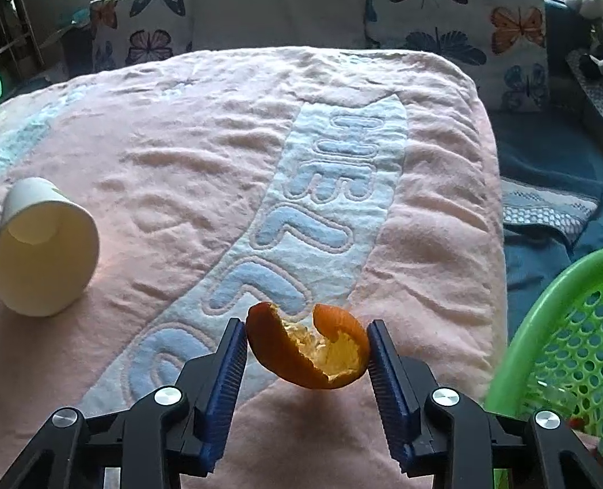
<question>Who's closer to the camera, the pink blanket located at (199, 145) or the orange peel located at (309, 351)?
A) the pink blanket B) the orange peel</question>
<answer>B</answer>
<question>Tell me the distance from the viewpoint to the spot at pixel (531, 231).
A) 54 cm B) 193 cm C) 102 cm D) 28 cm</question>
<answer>A</answer>
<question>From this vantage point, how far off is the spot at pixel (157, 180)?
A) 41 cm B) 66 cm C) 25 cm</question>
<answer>C</answer>
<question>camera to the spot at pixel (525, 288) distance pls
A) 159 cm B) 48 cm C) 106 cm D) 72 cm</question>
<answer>B</answer>
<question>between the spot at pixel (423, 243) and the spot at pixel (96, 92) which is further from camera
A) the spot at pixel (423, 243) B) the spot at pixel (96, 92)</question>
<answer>B</answer>
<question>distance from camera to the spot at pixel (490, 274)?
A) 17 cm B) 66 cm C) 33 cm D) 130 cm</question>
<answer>A</answer>
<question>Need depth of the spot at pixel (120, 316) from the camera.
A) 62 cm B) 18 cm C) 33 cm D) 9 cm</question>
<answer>B</answer>
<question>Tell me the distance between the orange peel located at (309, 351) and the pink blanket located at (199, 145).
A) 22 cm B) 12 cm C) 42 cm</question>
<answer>A</answer>
